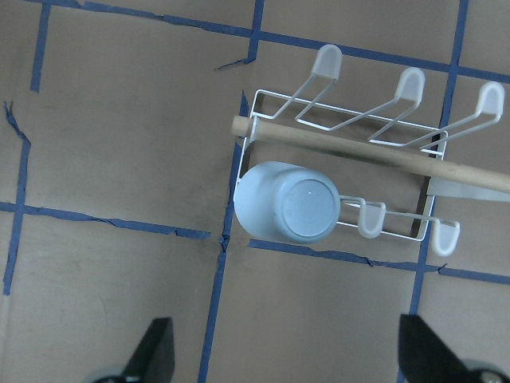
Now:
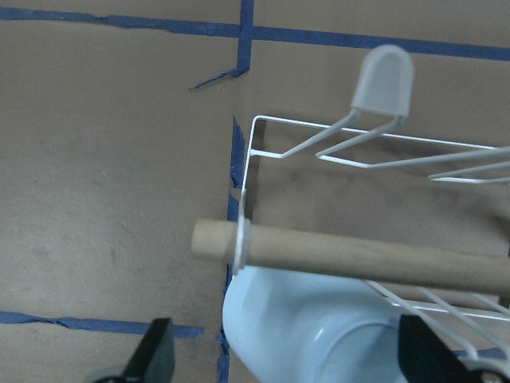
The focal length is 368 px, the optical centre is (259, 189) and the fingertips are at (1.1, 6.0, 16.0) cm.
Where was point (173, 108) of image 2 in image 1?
[202, 81]
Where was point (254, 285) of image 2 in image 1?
[253, 175]
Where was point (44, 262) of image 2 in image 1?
[103, 178]
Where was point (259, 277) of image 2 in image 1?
[256, 171]
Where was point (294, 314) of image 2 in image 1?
[274, 179]
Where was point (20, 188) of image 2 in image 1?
[91, 126]
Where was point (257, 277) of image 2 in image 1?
[255, 172]
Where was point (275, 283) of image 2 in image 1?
[265, 171]
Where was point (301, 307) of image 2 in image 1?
[278, 174]
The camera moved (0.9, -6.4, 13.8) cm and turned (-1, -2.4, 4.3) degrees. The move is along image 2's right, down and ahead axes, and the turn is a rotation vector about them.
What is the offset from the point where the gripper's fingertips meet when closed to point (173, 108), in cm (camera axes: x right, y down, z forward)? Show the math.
Match in image 1: (202, 81)
Lens distortion: small
Corrected for the turn = (202, 81) rotated by (1, 2.4, -4.3) degrees = (209, 79)
Disparity in x = 209 - 173 = 36 px
Pixels from centre = 209 - 259 = -50 px
Depth = (focal length * move right - pixels from centre * move ahead) / disparity = (368 * 0.9 - (-50) * 13.8) / 36 = (331.2 - (-690)) / 36 = 1021.2 / 36 = 28.4 cm
Right of the camera = (x - centre x) * depth / focal length = (173 - 259) * 28.4 / 368 = -6.6 cm
Down from the camera = (y - centre y) * depth / focal length = (108 - 189) * 28.4 / 368 = -6.3 cm
Offset = (right, down, depth) - fingertips = (-6.6, -6.3, 28.4) - (1.1, 6.0, 16.0) = (-7.7, -12.3, 12.4) cm
If I closed now, would that point be between the fingertips? no
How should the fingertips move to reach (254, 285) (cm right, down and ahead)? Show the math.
Match in image 1: (253, 175)
Lens distortion: small
Corrected for the turn = (253, 175) rotated by (1, 2.4, -4.3) degrees = (267, 168)
Disparity in y = 168 - 285 = -117 px
Pixels from centre = 168 - 189 = -21 px
Depth = (focal length * move down - pixels from centre * move ahead) / disparity = (368 * (-6.4) - (-21) * 13.8) / (-117) = (-2355.2 - (-289.8)) / (-117) = -2065.4 / (-117) = 17.7 cm
Right of the camera = (x - centre x) * depth / focal length = (254 - 259) * 17.7 / 368 = -0.2 cm
Down from the camera = (y - centre y) * depth / focal length = (285 - 189) * 17.7 / 368 = 4.6 cm
Offset = (right, down, depth) - fingertips = (-0.2, 4.6, 17.7) - (1.1, 6.0, 16.0) = (-1.3, -1.4, 1.7) cm
If I closed now, would that point be between the fingertips? no
